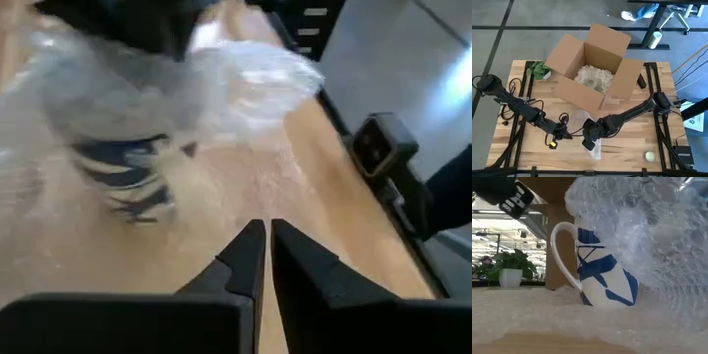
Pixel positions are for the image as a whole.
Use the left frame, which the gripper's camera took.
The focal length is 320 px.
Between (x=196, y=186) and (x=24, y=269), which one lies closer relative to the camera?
(x=24, y=269)

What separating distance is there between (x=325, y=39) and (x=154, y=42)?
63.6cm

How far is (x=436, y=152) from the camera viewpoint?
1358 millimetres

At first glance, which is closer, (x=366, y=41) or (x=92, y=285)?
(x=92, y=285)

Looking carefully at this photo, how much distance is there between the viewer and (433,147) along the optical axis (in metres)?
1.373

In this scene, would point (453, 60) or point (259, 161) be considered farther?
point (453, 60)

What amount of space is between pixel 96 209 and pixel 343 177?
0.219 meters

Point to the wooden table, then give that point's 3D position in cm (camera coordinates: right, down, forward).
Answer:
(334,188), at (9.1, 1.1, 29.3)

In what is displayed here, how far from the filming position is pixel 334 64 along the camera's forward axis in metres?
1.644

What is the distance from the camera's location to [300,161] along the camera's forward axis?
12.09 inches

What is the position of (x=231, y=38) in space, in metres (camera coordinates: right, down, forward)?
(-0.006, -0.180, 0.416)

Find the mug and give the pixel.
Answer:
(131, 177)

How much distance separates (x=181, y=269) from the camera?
22.9cm

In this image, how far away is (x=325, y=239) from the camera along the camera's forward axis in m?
0.261

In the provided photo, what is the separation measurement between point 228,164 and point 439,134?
1.483 m

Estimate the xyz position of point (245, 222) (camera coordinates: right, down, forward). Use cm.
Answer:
(0.8, 3.7, 25.9)

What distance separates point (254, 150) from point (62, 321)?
27.6 centimetres

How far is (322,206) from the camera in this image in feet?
0.918

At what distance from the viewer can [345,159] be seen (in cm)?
31.6
